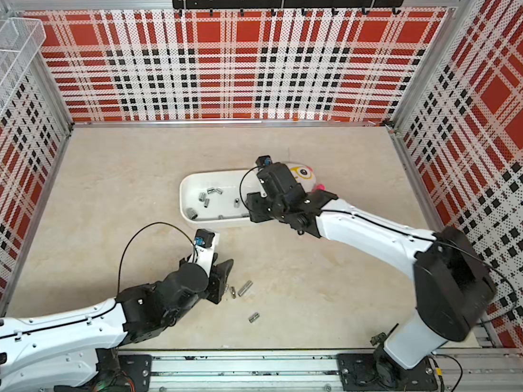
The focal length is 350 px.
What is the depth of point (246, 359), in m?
0.78
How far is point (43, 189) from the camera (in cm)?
112.0
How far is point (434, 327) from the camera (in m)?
0.48
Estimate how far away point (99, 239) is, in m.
0.97
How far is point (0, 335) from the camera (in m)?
0.45
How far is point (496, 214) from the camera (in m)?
0.84
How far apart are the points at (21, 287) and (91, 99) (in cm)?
62.8
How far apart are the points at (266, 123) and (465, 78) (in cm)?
61.8
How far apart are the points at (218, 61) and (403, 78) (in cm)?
60.5
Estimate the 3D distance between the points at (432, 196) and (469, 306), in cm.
72.0
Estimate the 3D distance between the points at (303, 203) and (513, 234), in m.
0.54
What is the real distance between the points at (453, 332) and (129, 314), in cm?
46.9
